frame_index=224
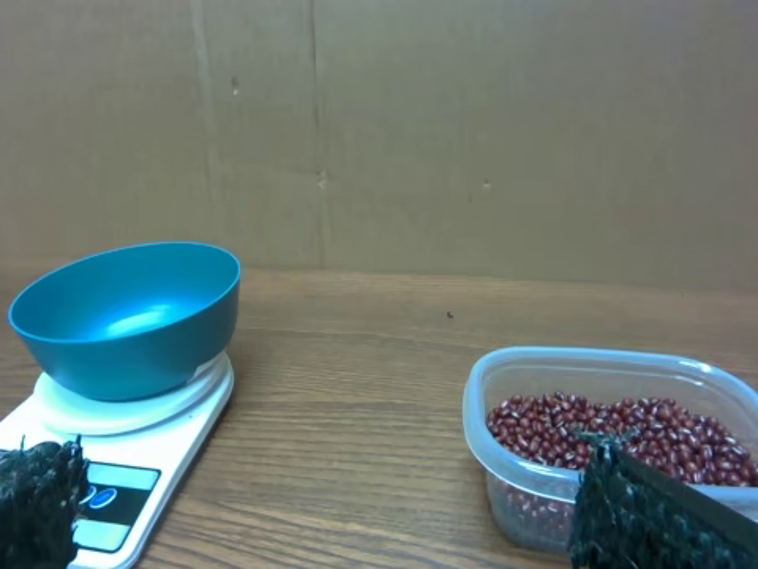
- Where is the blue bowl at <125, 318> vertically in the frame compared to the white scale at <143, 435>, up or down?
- up
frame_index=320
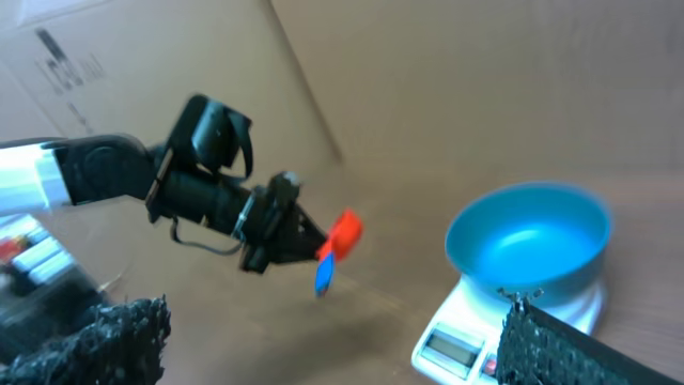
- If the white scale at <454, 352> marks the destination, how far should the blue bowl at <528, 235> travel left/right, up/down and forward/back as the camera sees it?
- left by 11.3 cm / down by 12.5 cm / back by 5.3 cm
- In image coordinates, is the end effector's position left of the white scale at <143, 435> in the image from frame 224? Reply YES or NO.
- NO
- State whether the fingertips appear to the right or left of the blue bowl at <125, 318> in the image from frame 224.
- right
